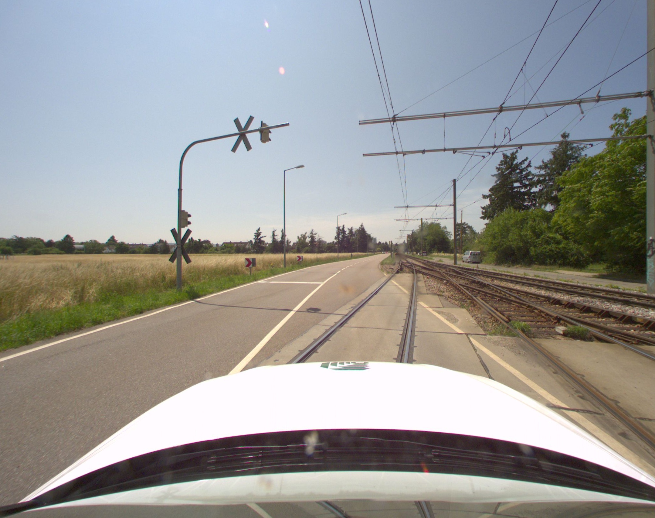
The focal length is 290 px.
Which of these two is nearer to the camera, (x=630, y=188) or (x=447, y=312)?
(x=447, y=312)

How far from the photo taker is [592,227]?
736 inches

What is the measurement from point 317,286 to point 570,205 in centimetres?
1913

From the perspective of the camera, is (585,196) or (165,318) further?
(585,196)

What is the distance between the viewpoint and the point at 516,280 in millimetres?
15481

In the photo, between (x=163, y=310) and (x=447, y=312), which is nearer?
(x=447, y=312)

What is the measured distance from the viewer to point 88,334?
230 inches

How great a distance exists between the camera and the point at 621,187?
16.3m

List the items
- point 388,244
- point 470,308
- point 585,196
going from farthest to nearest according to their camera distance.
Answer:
point 388,244, point 585,196, point 470,308

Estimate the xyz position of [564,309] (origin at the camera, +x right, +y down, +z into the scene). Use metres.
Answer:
(6.95, 1.45, 8.36)

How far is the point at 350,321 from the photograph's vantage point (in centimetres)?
683

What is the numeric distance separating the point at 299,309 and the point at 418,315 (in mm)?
3162

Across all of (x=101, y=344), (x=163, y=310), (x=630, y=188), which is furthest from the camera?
(x=630, y=188)

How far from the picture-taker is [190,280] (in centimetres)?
1296

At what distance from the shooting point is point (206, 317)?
23.8ft

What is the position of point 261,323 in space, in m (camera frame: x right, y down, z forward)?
(-1.43, 1.40, 6.58)

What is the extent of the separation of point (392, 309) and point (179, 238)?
25.4 feet

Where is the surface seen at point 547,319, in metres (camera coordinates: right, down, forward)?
(5.47, 1.49, 7.13)

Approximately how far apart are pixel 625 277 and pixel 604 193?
19.1 ft

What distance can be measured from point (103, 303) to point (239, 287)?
16.8 feet

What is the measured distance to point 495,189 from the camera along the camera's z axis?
49.0 metres

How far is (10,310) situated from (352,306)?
767 centimetres

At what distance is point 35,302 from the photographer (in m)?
7.35
